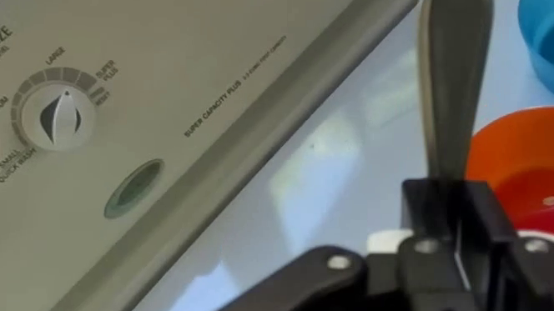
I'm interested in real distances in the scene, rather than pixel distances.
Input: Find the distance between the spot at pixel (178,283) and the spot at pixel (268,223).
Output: Measured point to point, the spot at pixel (178,283) and the spot at pixel (268,223) are 0.070 m apart.
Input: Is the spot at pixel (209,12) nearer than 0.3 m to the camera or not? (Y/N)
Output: N.
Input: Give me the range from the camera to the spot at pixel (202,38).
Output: In this image, the depth of the spot at pixel (202,38) is roughly 0.405 m.
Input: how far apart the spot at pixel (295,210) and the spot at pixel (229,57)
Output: Straight-line distance, the spot at pixel (295,210) to the spot at pixel (229,57): 0.113 m.
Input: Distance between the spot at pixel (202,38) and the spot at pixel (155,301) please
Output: A straight line from the spot at pixel (202,38) to the spot at pixel (155,301) would be 0.175 m long.
